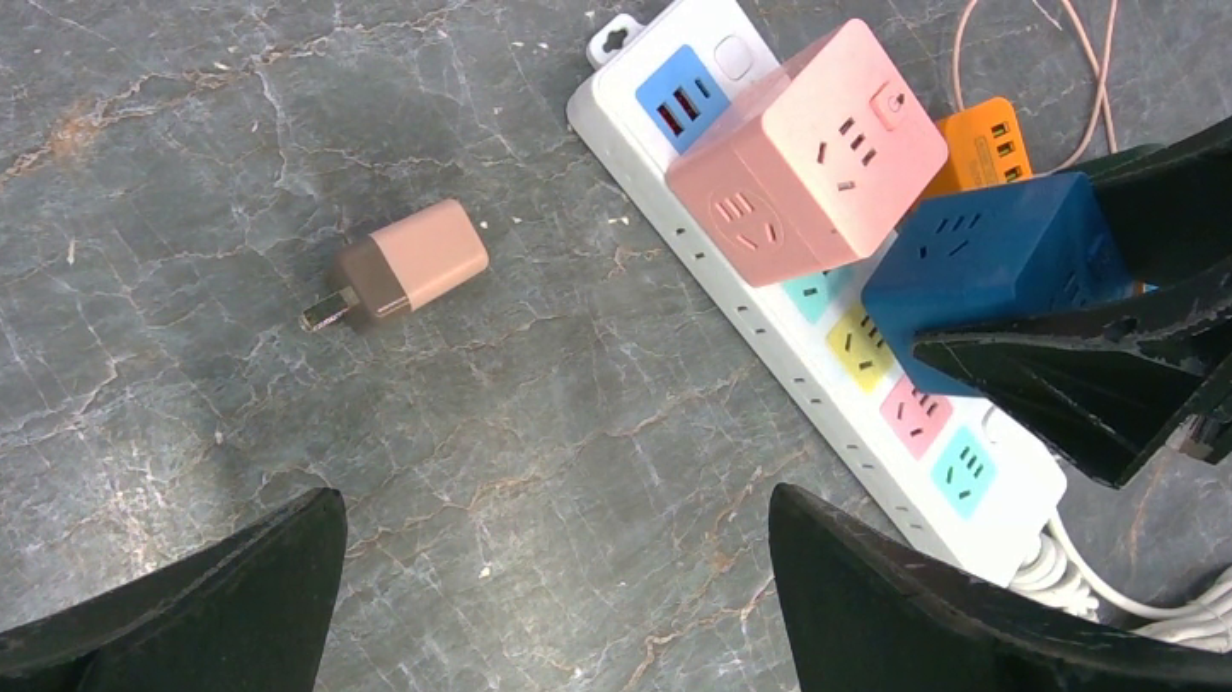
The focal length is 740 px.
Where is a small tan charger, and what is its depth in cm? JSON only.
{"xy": [394, 271], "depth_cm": 22.7}
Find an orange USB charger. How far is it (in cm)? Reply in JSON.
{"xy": [980, 132], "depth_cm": 34.1}
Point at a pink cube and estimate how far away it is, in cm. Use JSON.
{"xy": [800, 179], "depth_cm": 22.8}
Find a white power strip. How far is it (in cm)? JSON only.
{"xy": [956, 469], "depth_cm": 33.7}
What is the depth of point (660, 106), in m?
0.28
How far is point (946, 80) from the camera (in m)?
0.38
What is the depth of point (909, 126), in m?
0.24
